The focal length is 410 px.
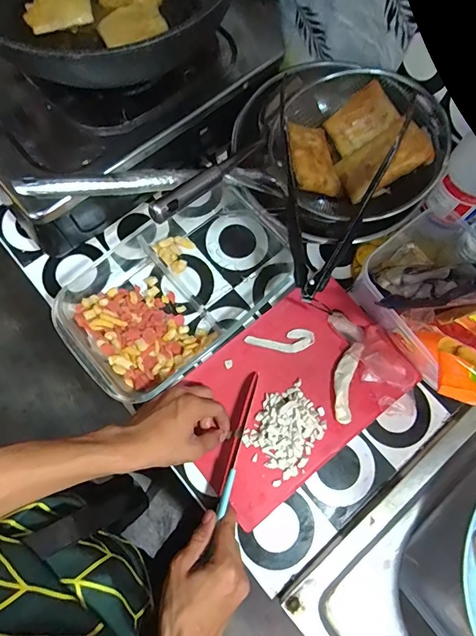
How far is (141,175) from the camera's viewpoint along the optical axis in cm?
43.3

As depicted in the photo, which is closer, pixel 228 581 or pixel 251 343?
pixel 228 581

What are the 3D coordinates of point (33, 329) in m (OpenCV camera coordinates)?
(-0.666, 0.037, 1.338)

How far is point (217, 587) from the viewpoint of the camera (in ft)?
1.202

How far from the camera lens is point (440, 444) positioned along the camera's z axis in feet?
1.587

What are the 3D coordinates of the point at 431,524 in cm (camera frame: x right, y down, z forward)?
(25.1, 26.8, 53.6)

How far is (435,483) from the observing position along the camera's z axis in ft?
1.578

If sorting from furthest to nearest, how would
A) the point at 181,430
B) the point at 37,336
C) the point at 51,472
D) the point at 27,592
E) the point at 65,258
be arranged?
the point at 37,336 > the point at 65,258 > the point at 181,430 > the point at 51,472 > the point at 27,592

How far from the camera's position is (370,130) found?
0.522 m

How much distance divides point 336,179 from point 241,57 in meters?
0.300

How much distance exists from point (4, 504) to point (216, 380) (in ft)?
0.820

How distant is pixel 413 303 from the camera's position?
0.427 meters

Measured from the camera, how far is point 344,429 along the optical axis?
0.485 m

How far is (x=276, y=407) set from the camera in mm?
490

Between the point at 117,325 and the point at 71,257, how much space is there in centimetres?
12.4

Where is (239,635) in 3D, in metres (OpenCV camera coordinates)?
(0.004, 0.861, 1.118)

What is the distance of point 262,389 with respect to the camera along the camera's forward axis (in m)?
0.505

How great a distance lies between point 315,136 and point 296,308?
222 millimetres

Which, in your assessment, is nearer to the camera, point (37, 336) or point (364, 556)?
point (364, 556)

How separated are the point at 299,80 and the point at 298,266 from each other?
26.4 centimetres

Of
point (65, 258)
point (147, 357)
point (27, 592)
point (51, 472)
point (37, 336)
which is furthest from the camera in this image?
point (37, 336)

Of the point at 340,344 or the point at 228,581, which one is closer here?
the point at 228,581

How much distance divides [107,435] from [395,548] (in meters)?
0.340
